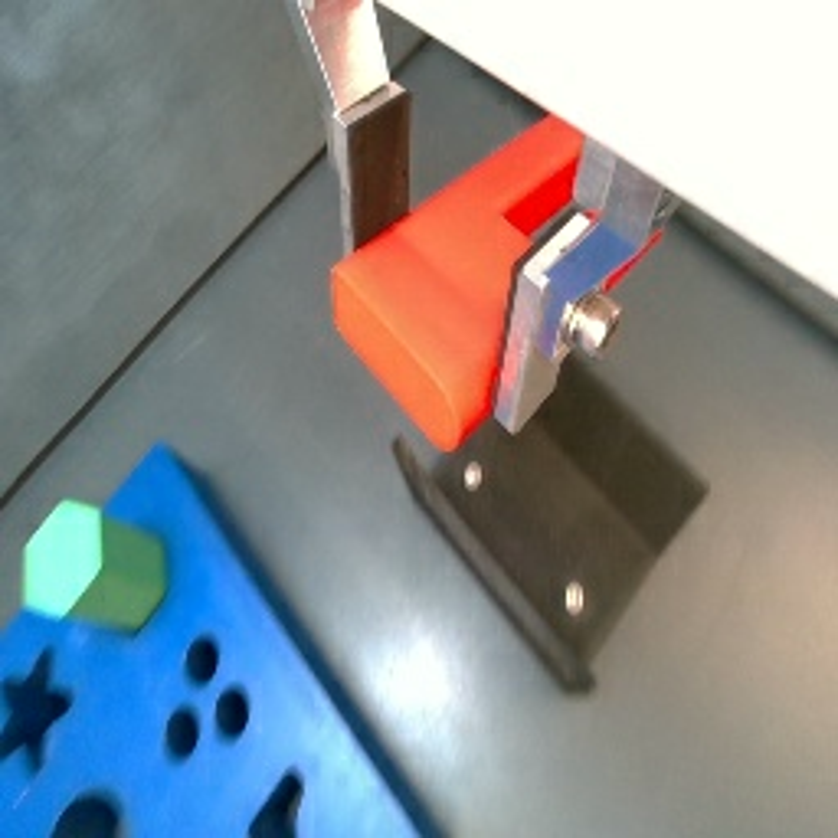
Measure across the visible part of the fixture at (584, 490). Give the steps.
True size ≈ 11.1 cm
Opposite edges: (477, 574), (655, 435)
Size in the image = √((655 − 477)² + (574 − 435)²) = 226 px
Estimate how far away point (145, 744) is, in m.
0.252
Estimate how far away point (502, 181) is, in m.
0.180
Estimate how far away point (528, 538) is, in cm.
29.3
